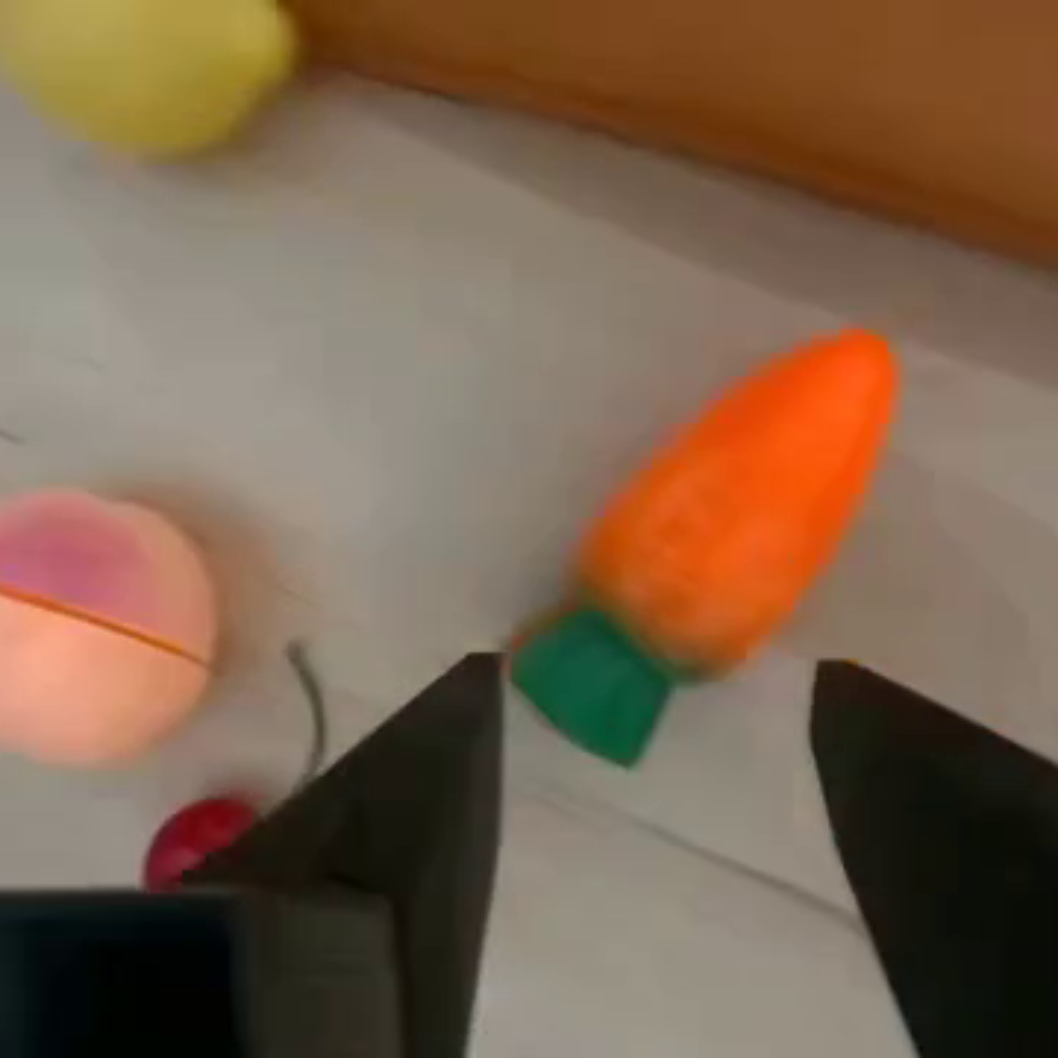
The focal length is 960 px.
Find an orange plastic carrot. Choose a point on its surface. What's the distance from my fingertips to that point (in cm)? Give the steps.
Where the fingertips would meet: at (649, 701), depth ≈ 10.9 cm
Orange plastic carrot: at (730, 530), depth ≈ 17.1 cm
Forward = object depth − fingertip depth = 17.1 − 10.9 = 6.2 cm
Right of the fingertips ≈ 2.1 cm
Down from the fingertips ≈ -2.0 cm
Straight-line distance = √(forward² + right² + down²) = √(6.2² + 2.1² + (-2.0)²) = 6.8 cm
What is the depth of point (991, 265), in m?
0.193
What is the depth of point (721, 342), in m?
0.197
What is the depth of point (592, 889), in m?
0.213
